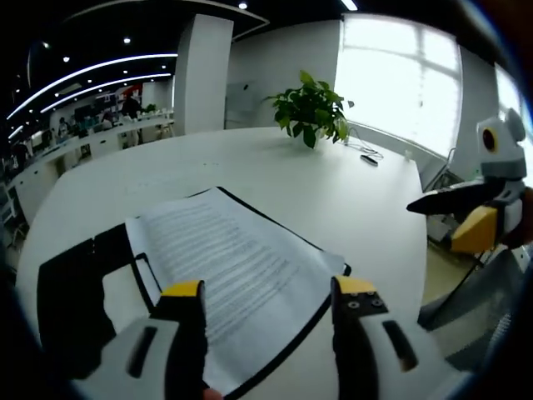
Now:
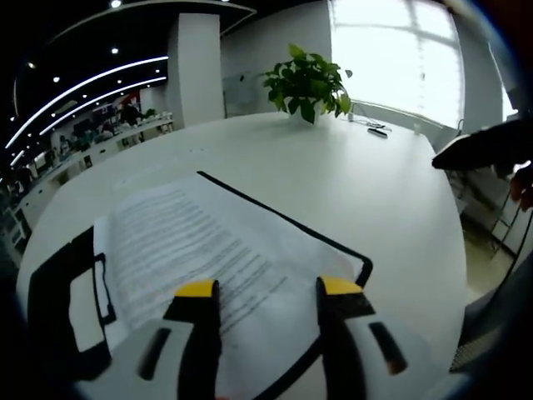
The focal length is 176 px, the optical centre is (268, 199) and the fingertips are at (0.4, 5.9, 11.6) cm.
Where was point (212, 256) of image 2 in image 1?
[244, 258]
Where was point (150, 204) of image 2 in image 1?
[181, 214]
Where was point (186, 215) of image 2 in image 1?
[217, 226]
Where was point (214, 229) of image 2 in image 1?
[240, 239]
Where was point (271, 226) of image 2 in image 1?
[283, 239]
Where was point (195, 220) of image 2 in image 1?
[225, 231]
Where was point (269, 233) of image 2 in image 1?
[283, 244]
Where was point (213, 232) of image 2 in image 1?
[240, 241]
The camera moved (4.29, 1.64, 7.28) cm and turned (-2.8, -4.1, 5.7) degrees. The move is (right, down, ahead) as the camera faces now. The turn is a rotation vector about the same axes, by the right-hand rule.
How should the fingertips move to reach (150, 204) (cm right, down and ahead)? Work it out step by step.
In image 1: (181, 214)
Lens distortion: too large to triangulate
Depth ≈ 21.5 cm
Right of the camera ≈ -17.3 cm
Down from the camera ≈ 0.7 cm
From the fingertips = (right, down, depth) - fingertips = (-17.3, 0.7, 21.5) - (0.4, 5.9, 11.6) = (-17.7, -5.2, 9.9) cm
Between the fingers? no
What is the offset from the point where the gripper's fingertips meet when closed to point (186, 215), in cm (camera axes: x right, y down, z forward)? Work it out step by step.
In image 1: (217, 226)
Lens distortion: too large to triangulate
Depth ≈ 19.6 cm
Right of the camera ≈ -9.8 cm
Down from the camera ≈ 1.9 cm
From the fingertips = (right, down, depth) - fingertips = (-9.8, 1.9, 19.6) - (0.4, 5.9, 11.6) = (-10.2, -4.0, 8.0) cm
Between the fingers? no
